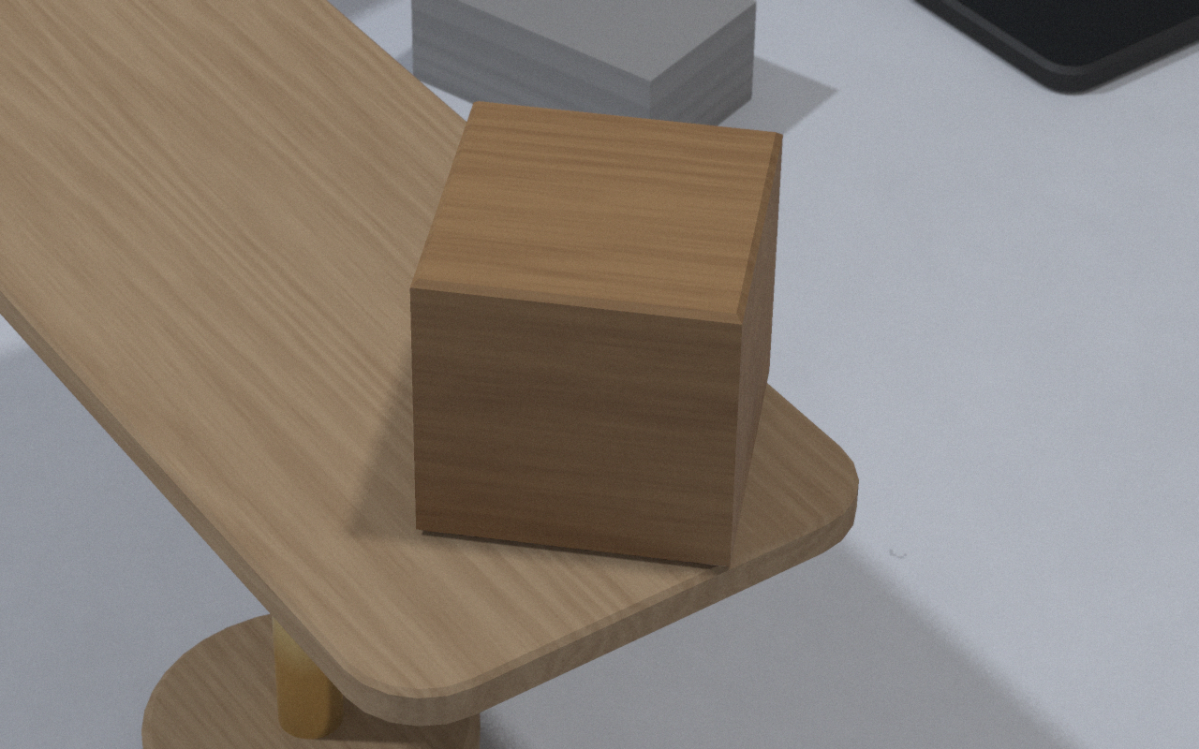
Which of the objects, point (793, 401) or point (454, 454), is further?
point (793, 401)

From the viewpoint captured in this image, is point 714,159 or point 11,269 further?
point 11,269

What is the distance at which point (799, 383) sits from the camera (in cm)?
79.8

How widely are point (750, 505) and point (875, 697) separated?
0.158 metres

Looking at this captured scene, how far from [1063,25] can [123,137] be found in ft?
1.095

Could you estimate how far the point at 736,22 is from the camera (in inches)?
34.11

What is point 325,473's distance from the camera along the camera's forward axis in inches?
22.60

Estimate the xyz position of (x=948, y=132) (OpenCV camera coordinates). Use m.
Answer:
(0.089, -0.062, 0.879)

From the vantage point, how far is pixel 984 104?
35.00 inches

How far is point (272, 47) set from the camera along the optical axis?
26.55 inches

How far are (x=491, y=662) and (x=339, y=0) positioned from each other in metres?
0.414

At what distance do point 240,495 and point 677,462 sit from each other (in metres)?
0.076

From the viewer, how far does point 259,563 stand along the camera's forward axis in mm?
556

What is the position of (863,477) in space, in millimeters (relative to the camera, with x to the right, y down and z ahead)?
(59, 23, 772)

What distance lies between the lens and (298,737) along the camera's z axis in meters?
0.694

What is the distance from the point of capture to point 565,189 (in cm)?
55.0

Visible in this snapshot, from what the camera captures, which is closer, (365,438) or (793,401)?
(365,438)
